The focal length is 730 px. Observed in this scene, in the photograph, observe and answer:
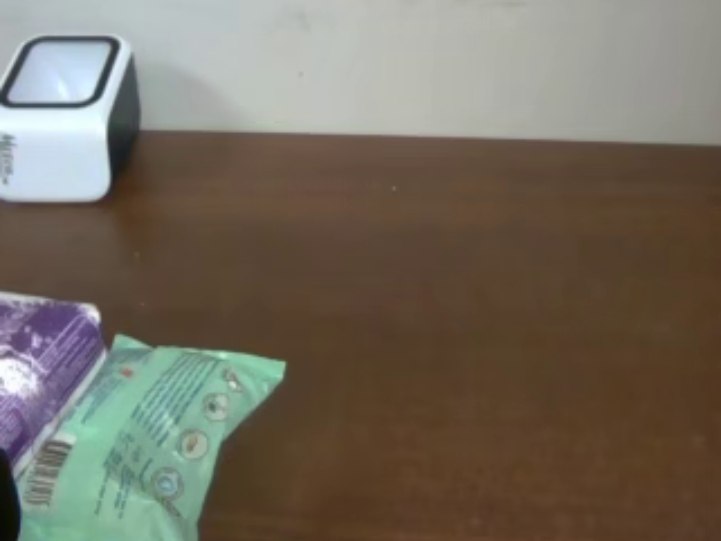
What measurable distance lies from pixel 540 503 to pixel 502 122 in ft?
1.23

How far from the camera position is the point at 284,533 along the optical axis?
0.977 feet

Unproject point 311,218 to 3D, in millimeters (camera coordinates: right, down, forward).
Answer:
(-34, -36, 506)

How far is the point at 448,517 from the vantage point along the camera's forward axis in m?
0.30

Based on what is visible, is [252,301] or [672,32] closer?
[252,301]

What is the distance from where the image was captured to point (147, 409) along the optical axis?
29.1 cm

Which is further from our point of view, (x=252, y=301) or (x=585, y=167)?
(x=585, y=167)

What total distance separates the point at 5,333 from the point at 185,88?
0.35m

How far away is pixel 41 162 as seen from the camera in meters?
0.50

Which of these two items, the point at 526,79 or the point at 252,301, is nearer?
the point at 252,301

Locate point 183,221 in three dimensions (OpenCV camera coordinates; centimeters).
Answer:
(-12.2, -3.5, 50.4)

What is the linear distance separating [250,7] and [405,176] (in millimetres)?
183

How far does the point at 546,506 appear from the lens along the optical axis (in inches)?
12.07

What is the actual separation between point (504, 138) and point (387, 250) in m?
0.20

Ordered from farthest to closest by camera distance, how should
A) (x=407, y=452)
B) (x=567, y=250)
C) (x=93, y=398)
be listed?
(x=567, y=250)
(x=407, y=452)
(x=93, y=398)

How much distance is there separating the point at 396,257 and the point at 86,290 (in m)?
0.19

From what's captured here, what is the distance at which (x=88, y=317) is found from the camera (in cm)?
33.0

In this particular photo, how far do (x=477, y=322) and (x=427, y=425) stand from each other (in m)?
0.08

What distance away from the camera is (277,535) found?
29.7cm

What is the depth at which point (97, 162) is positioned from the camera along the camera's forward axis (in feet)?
1.65

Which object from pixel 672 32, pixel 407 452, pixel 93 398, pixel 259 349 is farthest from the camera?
pixel 672 32

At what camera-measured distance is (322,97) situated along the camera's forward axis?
23.84 inches

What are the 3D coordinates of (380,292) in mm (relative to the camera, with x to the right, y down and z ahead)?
(12, 13, 431)
